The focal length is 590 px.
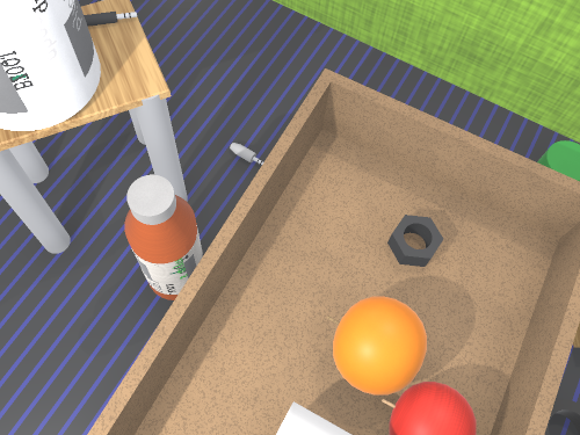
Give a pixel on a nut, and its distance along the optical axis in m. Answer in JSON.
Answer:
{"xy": [419, 229], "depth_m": 0.520}

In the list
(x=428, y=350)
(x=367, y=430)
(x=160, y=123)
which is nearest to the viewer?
(x=160, y=123)

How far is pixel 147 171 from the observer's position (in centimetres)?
54.5

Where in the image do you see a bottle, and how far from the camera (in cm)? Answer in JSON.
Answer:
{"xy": [162, 234], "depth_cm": 39.2}

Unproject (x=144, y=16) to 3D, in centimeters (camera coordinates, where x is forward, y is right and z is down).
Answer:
(62.6, -15.6, -21.5)

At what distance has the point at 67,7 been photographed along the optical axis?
31.5 cm

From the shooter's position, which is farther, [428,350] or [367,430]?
[428,350]

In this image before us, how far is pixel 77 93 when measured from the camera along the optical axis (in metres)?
0.36

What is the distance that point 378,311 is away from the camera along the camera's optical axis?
42.6cm

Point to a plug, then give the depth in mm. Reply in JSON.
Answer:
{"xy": [107, 17], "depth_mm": 401}

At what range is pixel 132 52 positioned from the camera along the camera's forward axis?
1.304 feet

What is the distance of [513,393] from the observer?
1.488 ft

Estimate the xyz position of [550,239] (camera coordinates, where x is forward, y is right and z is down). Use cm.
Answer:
(53.5, 23.3, 2.0)

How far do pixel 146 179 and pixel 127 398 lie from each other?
0.14m

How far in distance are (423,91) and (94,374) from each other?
1.343ft

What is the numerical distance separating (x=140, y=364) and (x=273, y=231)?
0.17 metres

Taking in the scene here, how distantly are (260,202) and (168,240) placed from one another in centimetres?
9.9

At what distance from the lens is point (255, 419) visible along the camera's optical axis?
0.45m

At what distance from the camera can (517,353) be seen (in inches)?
19.22

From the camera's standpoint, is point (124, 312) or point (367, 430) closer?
point (367, 430)
